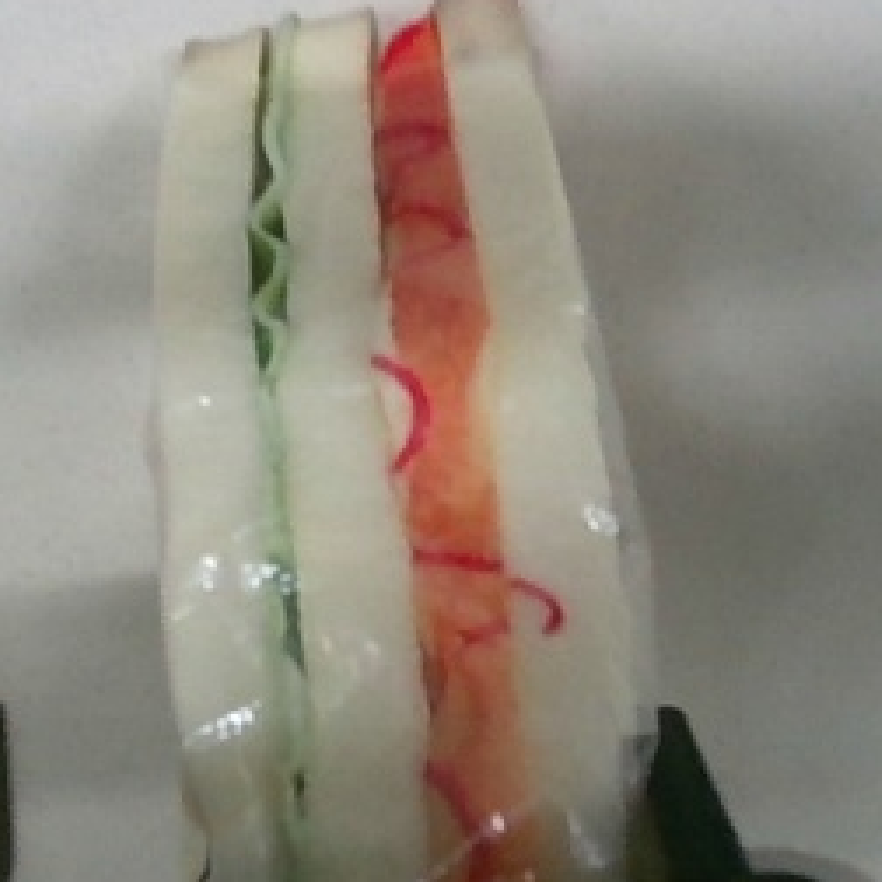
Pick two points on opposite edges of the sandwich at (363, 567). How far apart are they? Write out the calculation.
True size ≈ 5.0 cm
Endpoints: (162, 575), (641, 556)
Apparent size = √((641 − 162)² + (575 − 556)²) = 479 px
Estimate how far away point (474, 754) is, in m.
0.13
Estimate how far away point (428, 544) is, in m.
0.14
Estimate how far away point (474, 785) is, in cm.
13.0
